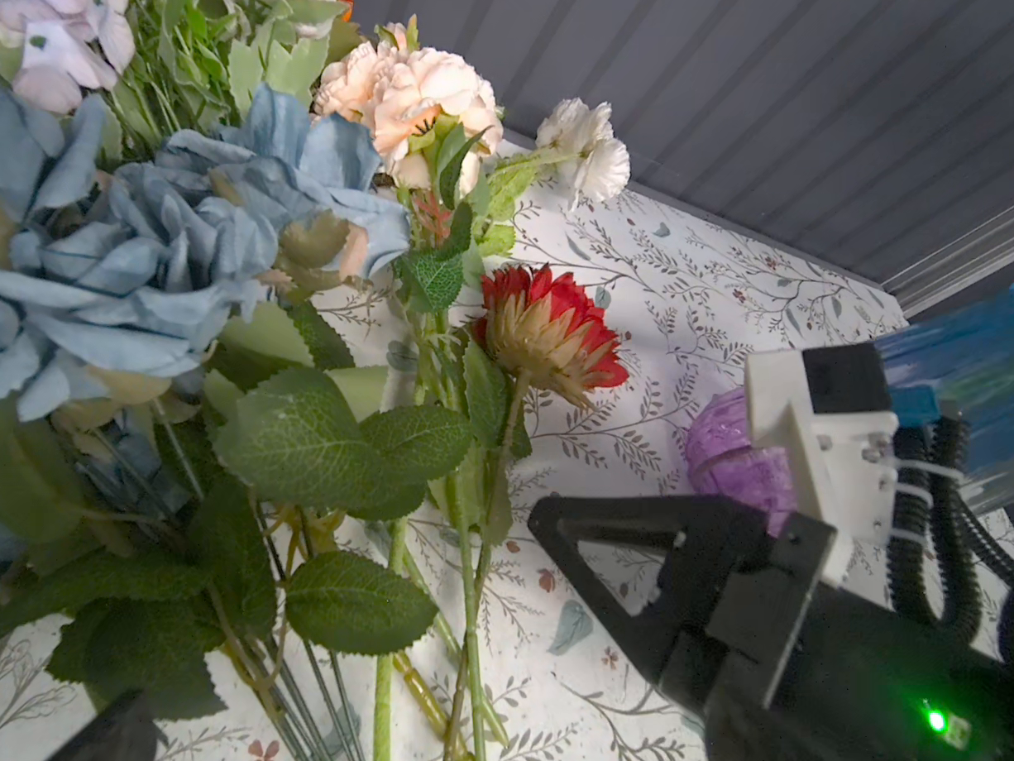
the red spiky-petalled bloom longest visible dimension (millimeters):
85
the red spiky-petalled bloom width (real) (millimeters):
59
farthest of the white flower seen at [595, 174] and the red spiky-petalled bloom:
white flower
